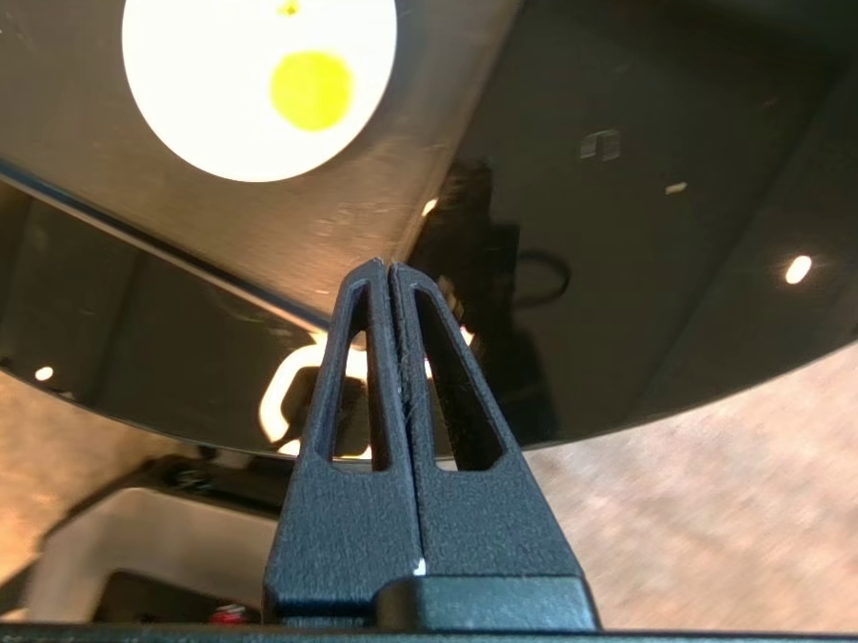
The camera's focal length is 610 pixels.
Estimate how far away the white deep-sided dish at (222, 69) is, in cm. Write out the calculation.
True size ≈ 12.2 cm
Endpoints: (126, 69), (390, 69)
Size in pixels = 390 - 126 = 264 px
Distance from the camera = focal length * true size / size in pixels = 610 * 12.2 / 264 = 28.2 cm
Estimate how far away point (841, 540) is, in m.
0.691
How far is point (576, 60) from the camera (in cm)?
27.2
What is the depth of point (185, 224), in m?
0.322
